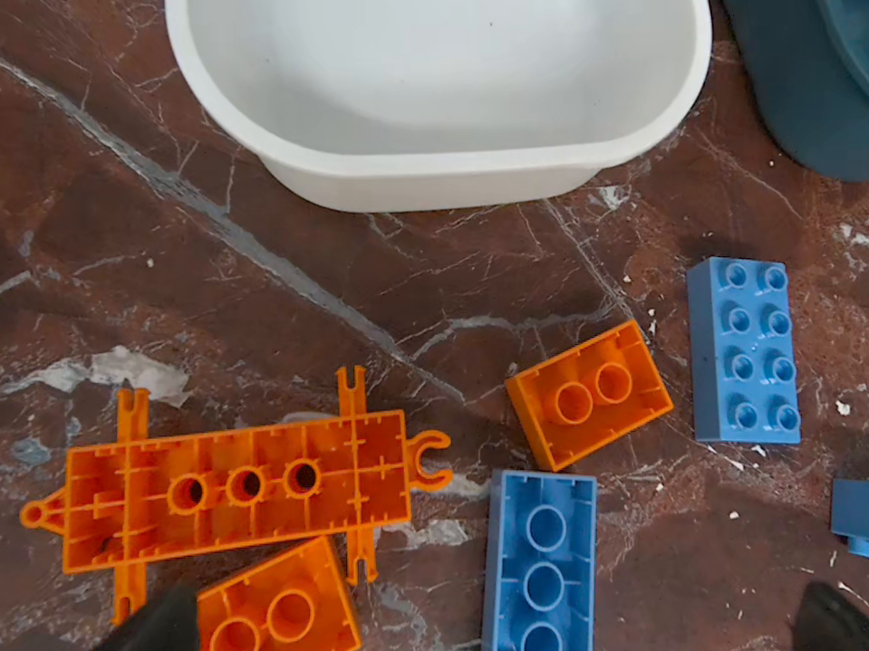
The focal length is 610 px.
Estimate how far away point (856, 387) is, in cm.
25.2
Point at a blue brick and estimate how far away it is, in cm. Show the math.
Position in the image: (742, 326)
Endpoints: (692, 353), (792, 348)
Apparent span = √((792 - 692)² + (353 - 348)²) = 100 px
Actual span ≈ 3.7 cm
Distance from the camera = focal length · actual span / apparent span = 610 · 3.7 / 100 = 22.6 cm
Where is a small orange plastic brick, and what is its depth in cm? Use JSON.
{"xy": [591, 394], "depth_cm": 21.1}
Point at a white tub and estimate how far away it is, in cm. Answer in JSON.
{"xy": [439, 1], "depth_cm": 25.3}
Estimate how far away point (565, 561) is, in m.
0.202
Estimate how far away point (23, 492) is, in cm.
18.9
